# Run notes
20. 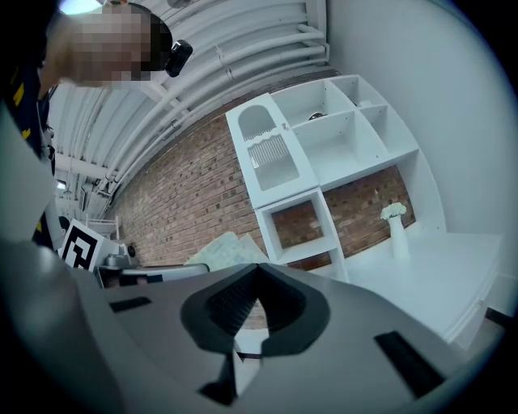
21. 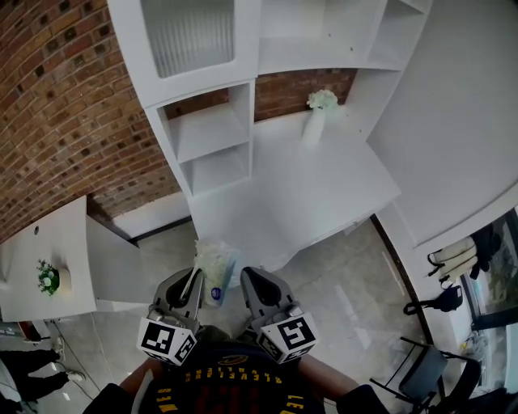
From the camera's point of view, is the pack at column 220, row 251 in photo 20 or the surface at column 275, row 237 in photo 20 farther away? surface at column 275, row 237 in photo 20
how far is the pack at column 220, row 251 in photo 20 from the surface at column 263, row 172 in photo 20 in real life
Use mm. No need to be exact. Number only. 453
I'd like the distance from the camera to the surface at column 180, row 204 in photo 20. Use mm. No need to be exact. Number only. 1080
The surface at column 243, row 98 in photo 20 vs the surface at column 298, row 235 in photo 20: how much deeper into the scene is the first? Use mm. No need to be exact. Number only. 302
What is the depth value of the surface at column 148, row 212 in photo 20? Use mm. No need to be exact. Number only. 1239
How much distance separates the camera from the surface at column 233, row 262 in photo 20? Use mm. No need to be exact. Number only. 145
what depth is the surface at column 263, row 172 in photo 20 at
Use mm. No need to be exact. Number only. 550
